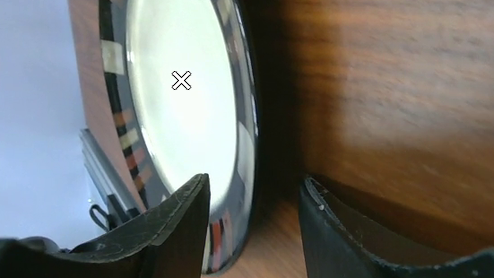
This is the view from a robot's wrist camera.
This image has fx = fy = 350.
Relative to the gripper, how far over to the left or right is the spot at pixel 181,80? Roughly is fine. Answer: For the spot at pixel 181,80: 0.04 metres left.
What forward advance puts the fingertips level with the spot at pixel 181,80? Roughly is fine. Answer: The spot at pixel 181,80: 0.09 metres.
